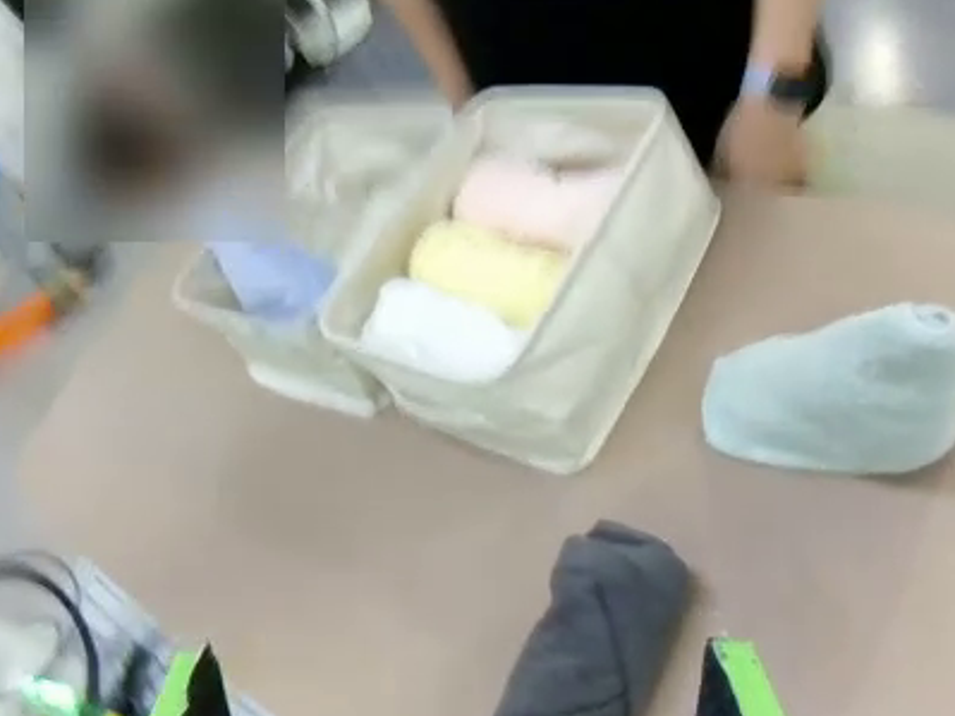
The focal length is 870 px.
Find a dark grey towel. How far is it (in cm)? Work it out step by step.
Location: (580, 686)
Opposite edges: (517, 658), (639, 714)
Apparent span = √((639 − 517)² + (714 − 658)²) = 134 px
Real span ≈ 8.6 cm
Depth = focal length × real span / apparent span = 870 × 8.6 / 134 = 55.8 cm
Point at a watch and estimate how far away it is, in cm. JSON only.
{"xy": [793, 89], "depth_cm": 67.7}
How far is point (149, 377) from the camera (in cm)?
103.9
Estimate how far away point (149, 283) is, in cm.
116.8
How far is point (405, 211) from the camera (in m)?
0.745
